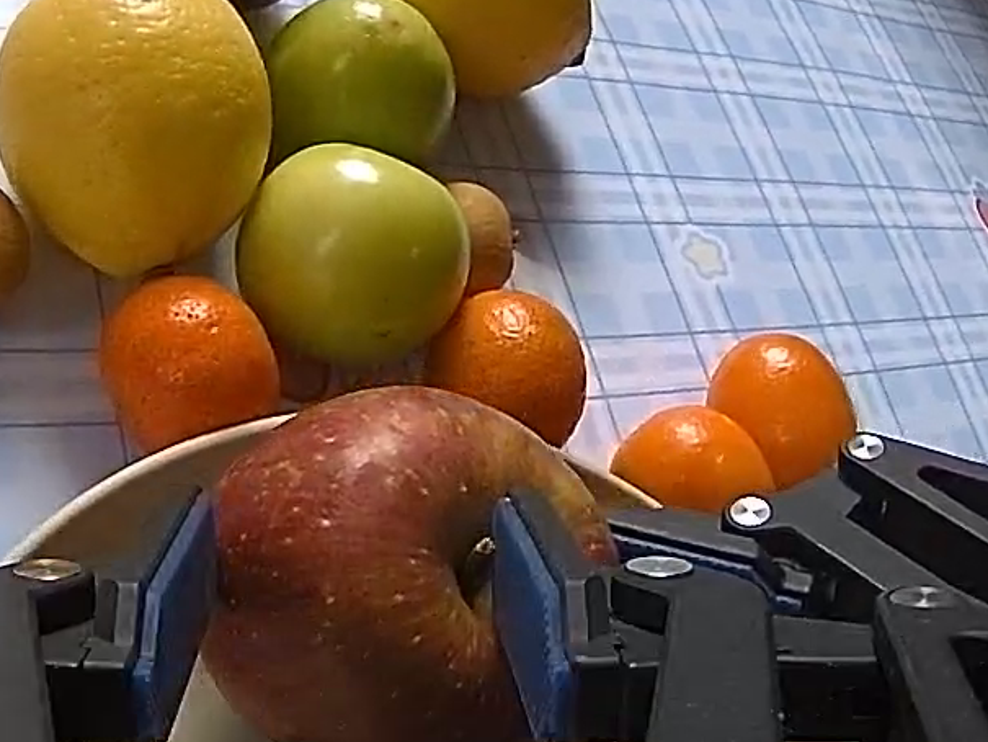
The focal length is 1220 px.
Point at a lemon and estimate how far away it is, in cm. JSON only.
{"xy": [131, 97], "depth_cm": 21.8}
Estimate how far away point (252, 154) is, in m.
0.237
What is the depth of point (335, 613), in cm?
14.5
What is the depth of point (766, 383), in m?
0.275
